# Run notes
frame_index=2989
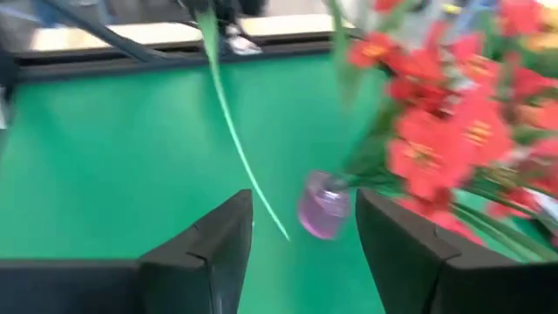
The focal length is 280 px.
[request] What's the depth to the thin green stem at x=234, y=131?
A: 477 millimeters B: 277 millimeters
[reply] A: 477 millimeters
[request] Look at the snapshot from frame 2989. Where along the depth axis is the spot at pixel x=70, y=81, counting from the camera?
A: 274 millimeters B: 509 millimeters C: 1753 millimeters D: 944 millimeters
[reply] B: 509 millimeters
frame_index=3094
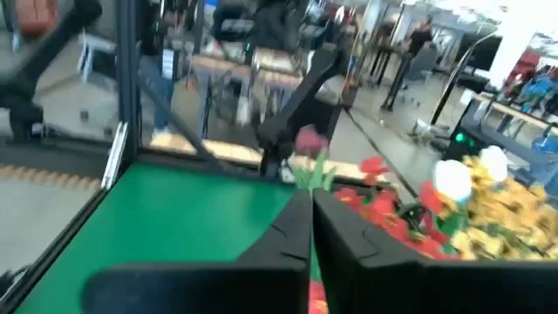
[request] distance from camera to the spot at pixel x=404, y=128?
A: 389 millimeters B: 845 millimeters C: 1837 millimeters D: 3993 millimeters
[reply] D: 3993 millimeters
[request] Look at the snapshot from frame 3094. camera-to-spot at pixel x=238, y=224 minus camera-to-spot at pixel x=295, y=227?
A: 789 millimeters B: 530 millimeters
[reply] B: 530 millimeters
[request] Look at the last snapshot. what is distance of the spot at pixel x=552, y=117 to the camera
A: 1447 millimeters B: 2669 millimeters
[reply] B: 2669 millimeters
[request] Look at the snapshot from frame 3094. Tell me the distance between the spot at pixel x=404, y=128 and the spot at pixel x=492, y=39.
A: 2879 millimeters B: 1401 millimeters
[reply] B: 1401 millimeters
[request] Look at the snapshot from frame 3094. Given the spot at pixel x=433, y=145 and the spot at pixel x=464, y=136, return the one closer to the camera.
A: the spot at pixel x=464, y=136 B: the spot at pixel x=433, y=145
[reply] A: the spot at pixel x=464, y=136
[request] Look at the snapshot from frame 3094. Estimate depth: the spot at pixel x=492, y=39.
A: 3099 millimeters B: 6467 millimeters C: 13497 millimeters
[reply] A: 3099 millimeters
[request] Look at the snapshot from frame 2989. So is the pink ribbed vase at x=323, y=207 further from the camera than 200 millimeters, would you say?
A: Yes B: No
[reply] A: Yes
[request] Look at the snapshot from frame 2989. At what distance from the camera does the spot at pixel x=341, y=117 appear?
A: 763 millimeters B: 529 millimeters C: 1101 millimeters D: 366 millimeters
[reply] B: 529 millimeters
